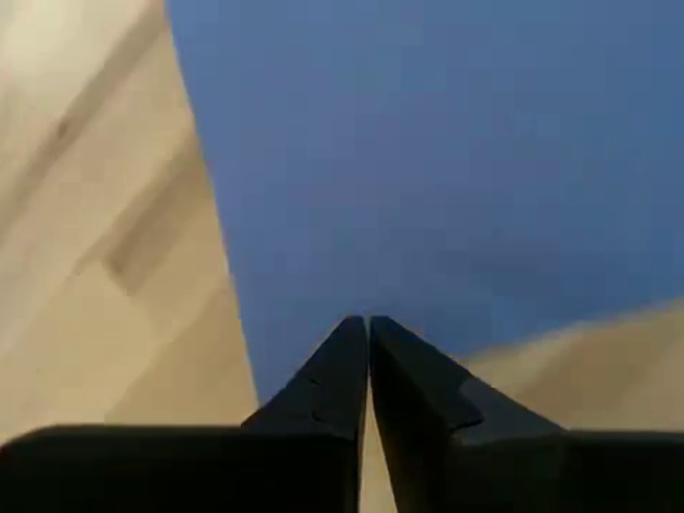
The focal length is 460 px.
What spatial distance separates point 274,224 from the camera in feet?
0.42

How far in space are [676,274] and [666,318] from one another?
0.01 meters

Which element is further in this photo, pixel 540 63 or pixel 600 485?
pixel 540 63

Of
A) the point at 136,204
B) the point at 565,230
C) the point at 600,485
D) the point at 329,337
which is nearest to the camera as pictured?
the point at 600,485

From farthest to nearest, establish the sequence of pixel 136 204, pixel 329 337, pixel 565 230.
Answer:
pixel 136 204
pixel 565 230
pixel 329 337

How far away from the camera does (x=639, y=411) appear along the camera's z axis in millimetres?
105

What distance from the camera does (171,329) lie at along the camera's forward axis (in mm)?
133

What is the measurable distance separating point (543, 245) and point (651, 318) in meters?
0.03

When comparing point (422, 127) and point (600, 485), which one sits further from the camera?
point (422, 127)

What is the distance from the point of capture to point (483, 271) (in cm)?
11.6

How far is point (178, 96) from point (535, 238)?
11.2 cm

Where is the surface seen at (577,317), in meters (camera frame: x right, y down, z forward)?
(0.055, 0.014, 0.110)

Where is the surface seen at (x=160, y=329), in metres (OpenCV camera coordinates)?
(-0.054, 0.022, 0.134)

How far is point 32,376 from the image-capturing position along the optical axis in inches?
5.58

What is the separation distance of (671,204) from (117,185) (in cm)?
15.2

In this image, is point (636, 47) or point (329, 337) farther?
point (636, 47)

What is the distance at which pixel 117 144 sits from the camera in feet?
0.48

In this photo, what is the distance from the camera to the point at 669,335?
106 mm

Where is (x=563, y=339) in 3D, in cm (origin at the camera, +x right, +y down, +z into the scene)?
(5.1, 1.9, 11.0)

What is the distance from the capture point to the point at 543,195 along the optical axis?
11.5 centimetres

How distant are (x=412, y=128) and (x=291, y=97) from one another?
0.04 m

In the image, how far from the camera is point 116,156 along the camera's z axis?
0.15 meters

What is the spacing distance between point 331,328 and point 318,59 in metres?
0.08
